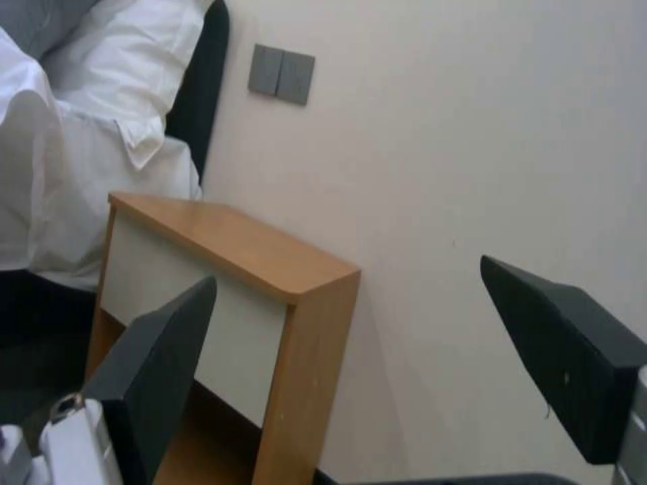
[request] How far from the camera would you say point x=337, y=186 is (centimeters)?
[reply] About 77.1 centimeters from the camera.
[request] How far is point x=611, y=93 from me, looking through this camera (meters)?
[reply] Roughly 0.575 meters.
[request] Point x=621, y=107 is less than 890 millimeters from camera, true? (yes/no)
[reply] Yes
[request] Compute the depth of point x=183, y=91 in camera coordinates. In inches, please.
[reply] Close to 33.1 inches.
